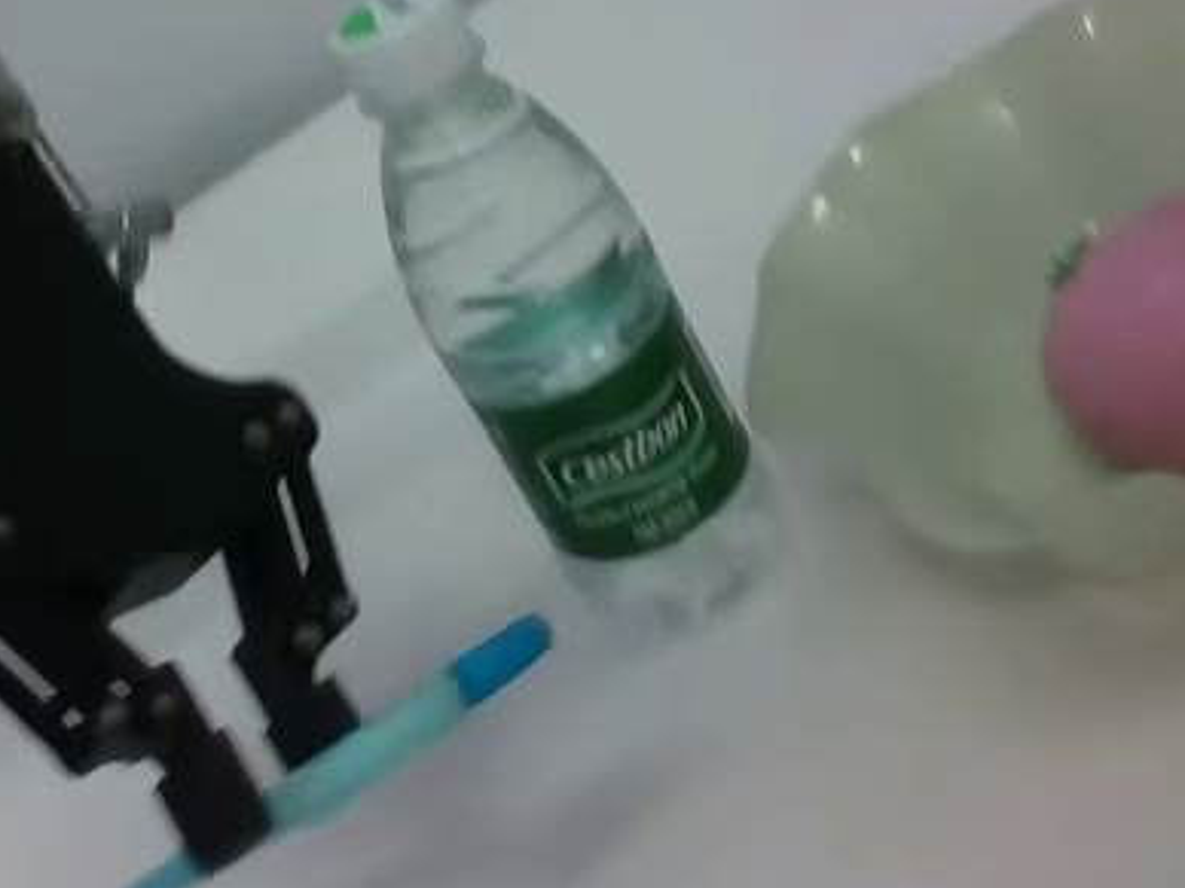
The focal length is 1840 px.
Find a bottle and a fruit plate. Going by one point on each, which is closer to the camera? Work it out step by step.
Bottle: at (563, 349), depth ≈ 43.5 cm
Fruit plate: at (911, 361), depth ≈ 48.8 cm
Compare the depths: 43.5 < 48.8
Closer: bottle
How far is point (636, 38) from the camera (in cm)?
79.0
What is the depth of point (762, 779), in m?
0.43
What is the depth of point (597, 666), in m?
0.48
